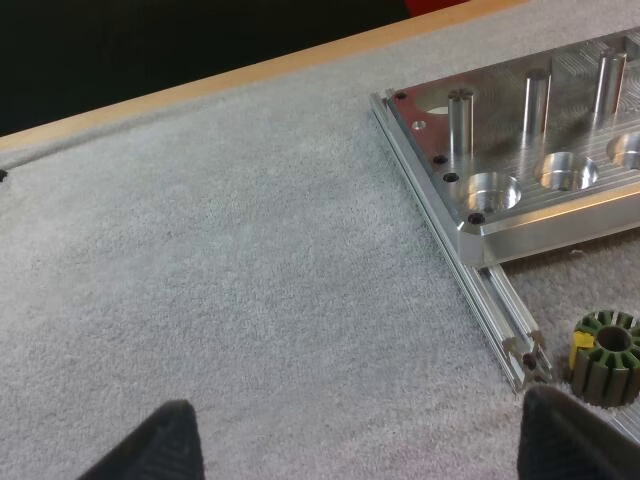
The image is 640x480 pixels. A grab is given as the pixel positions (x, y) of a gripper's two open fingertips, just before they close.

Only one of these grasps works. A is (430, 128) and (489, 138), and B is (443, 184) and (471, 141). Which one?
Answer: A

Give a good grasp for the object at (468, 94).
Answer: [[432, 134], [488, 131]]

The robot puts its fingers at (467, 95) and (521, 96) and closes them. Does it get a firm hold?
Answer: No

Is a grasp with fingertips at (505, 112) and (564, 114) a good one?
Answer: Yes

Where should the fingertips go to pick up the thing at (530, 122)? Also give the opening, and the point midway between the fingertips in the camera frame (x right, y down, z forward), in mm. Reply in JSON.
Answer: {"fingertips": [[506, 113], [563, 113]], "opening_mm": 37, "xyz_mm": [141, -96, 426]}

